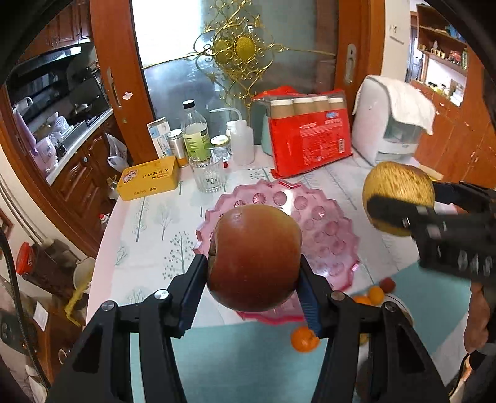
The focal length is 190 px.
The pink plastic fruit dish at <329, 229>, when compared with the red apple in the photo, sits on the right.
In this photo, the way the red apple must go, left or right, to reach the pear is right.
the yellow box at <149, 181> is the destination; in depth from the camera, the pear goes farther
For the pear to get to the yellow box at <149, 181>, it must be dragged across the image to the left.
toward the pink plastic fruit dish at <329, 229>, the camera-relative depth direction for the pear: farther
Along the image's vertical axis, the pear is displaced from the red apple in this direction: up.
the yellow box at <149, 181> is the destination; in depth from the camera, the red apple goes farther
